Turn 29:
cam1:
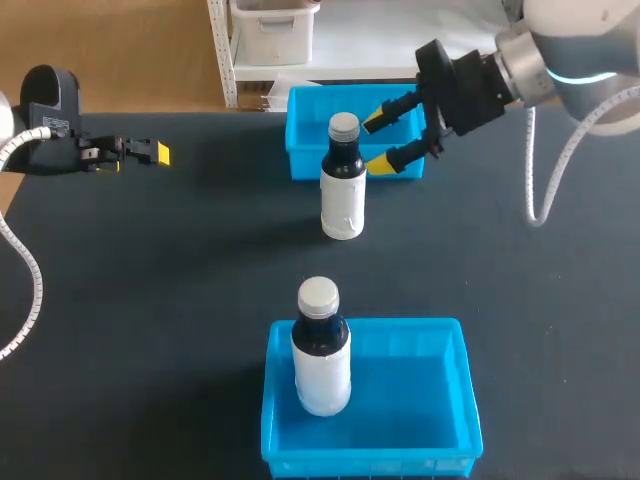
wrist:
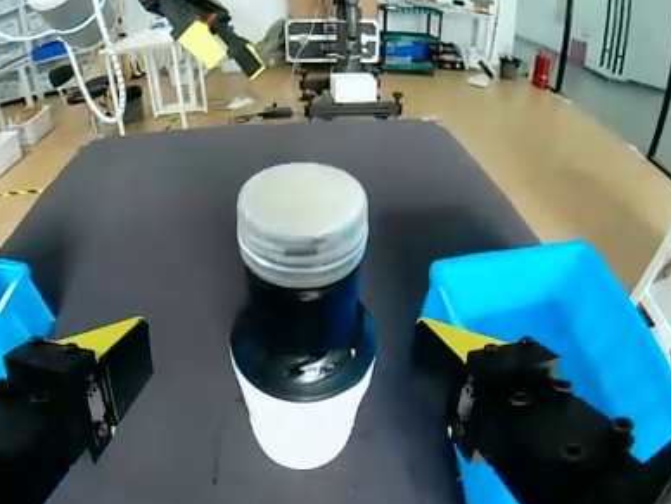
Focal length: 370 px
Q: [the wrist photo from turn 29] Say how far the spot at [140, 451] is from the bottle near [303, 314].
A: 0.201 metres.
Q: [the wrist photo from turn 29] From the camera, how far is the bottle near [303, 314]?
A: 0.115 metres.
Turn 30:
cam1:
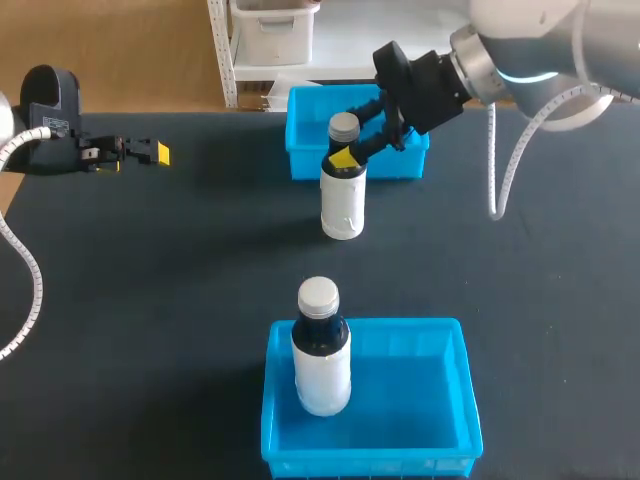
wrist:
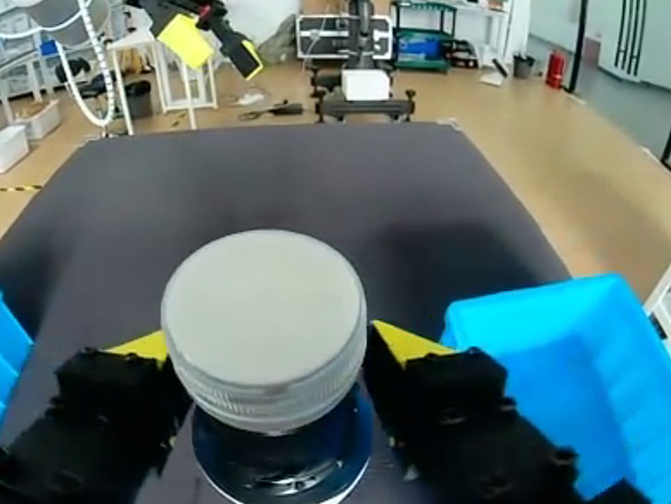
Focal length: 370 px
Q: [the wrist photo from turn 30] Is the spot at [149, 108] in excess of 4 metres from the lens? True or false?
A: False.
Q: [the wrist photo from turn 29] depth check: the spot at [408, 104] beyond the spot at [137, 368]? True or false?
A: True.
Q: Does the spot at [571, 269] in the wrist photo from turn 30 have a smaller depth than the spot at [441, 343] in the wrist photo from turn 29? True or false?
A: False.
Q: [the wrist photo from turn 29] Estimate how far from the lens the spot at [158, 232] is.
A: 0.387 metres.
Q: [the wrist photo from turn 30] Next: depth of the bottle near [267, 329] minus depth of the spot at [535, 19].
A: -3.566 metres.
